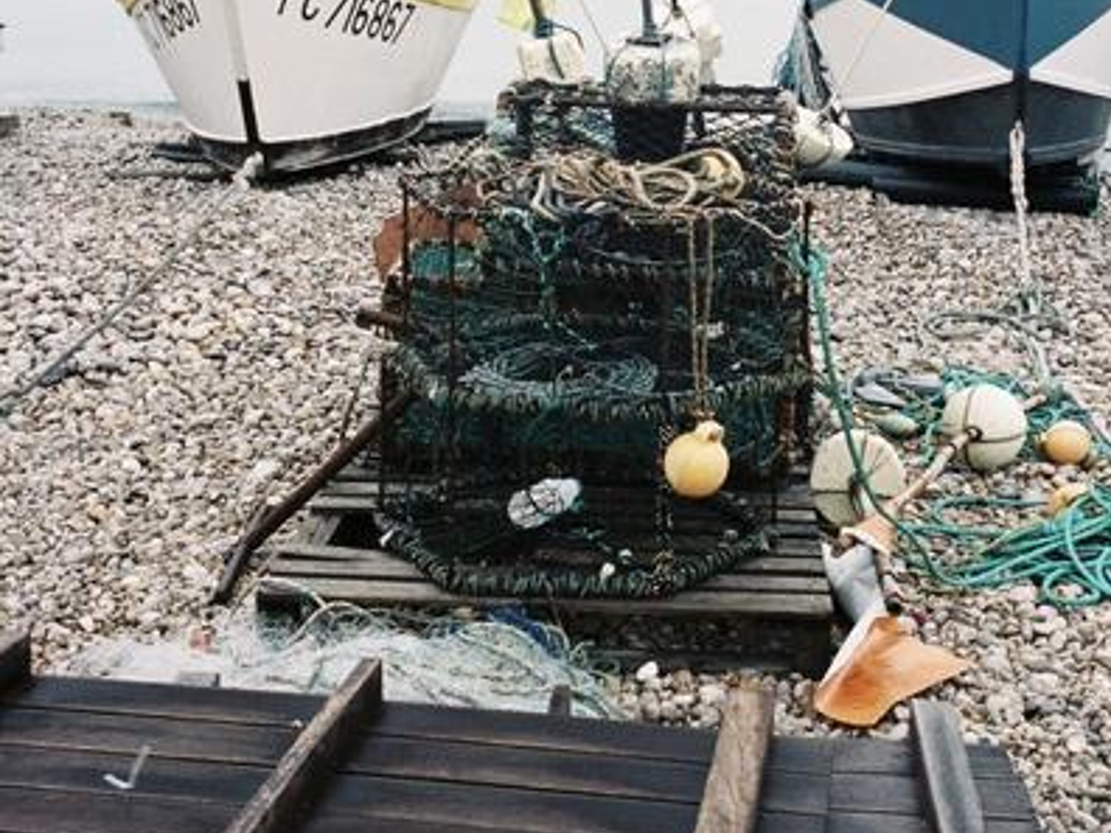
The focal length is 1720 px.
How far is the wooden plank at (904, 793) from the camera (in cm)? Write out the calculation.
Opposite edges: (836, 792), (1026, 792)
Real span ≈ 37.9 cm
Span in the image = 1026 − 836 = 190 px
Depth = focal length × real span / span in the image = 1720 × 37.9 / 190 = 343.1 cm
